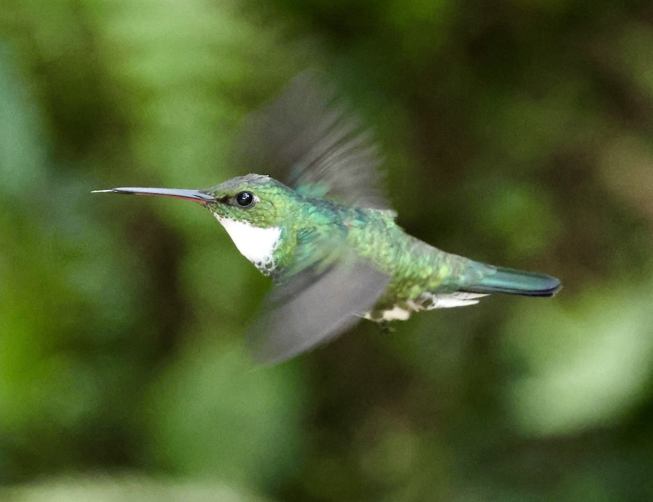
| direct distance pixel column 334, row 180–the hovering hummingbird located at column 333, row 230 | 2 cm |
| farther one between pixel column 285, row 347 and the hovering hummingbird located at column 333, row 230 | the hovering hummingbird located at column 333, row 230 |
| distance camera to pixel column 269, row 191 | 23 cm |
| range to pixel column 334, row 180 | 26 cm |
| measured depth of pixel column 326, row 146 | 25 cm |
